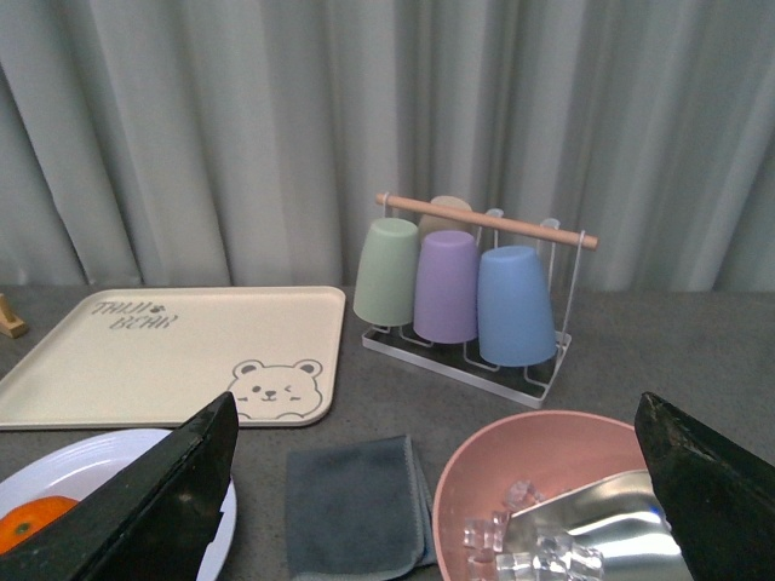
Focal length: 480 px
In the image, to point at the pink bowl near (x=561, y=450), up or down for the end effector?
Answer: Down.
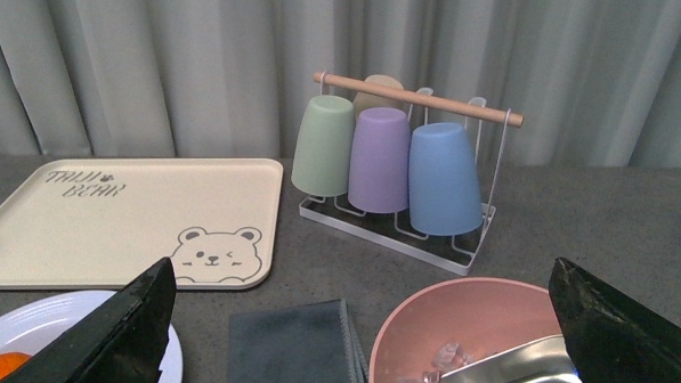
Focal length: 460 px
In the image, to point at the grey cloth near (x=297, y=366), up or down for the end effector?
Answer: Down.
